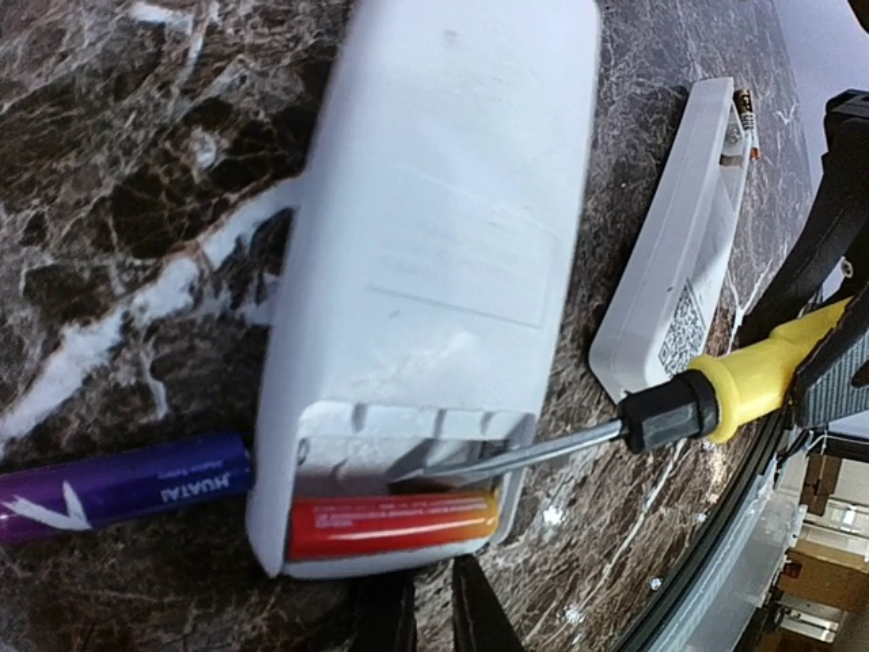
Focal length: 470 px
(1) Which way and how far, on each of its three axes, should the hand travel to reach the screwdriver seen at column 723, row 393 in centimeters?
Solution: 5.6 cm to the right, 4.4 cm up and 0.4 cm forward
